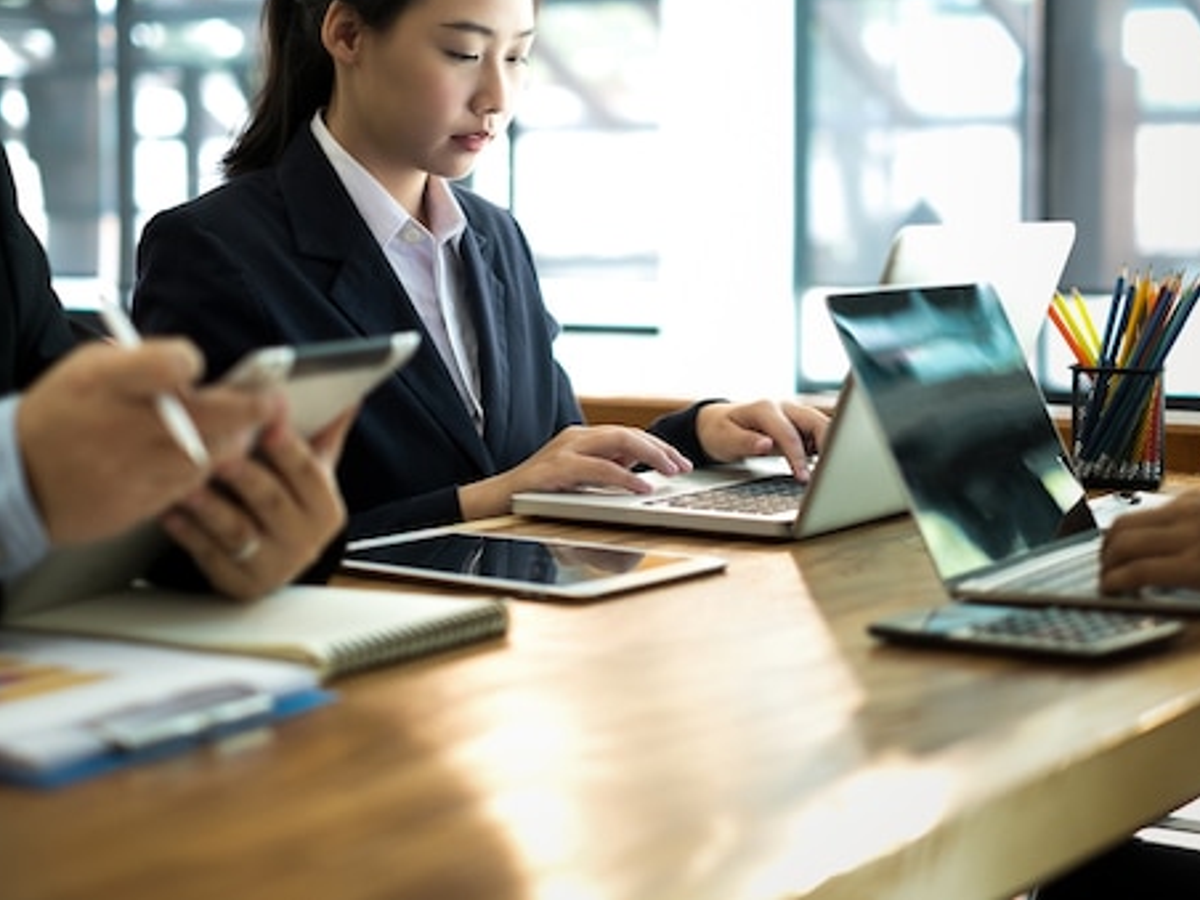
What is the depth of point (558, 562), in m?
1.75
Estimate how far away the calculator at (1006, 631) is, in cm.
147.6
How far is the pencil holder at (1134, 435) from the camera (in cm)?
239.3
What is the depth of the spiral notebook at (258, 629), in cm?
138.0
